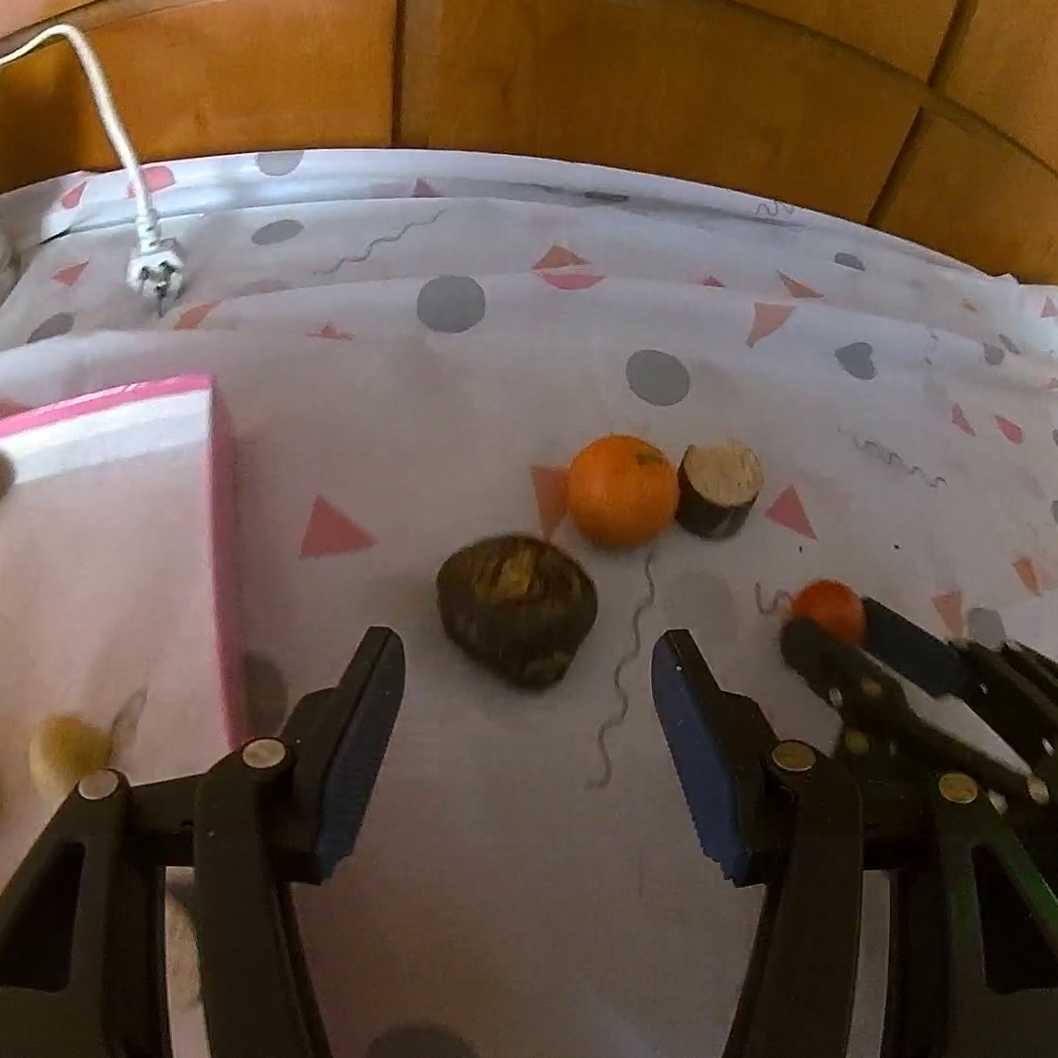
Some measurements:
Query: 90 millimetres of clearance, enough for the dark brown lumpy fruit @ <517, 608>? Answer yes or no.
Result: yes
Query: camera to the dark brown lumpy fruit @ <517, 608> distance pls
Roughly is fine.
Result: approx. 160 millimetres
